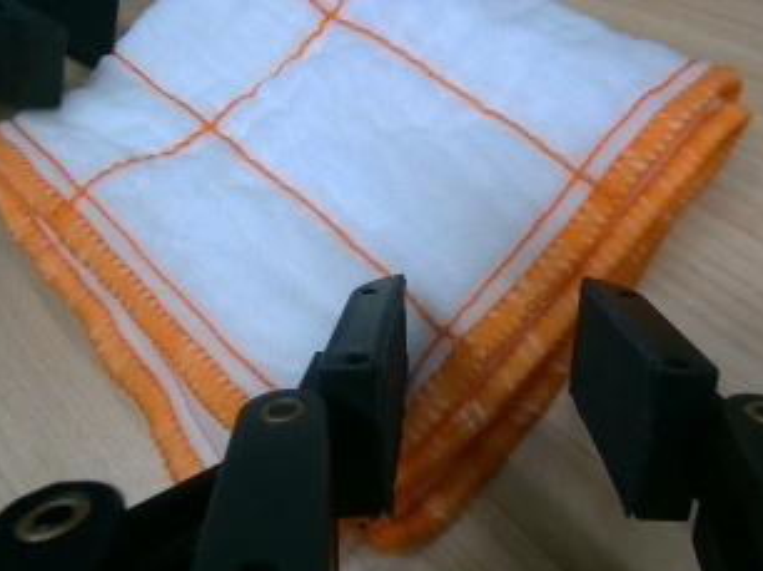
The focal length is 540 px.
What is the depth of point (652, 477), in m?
0.072
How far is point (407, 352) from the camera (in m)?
0.108
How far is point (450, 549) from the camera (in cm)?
10.3
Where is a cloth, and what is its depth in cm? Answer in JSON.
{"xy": [300, 148], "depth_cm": 12.9}
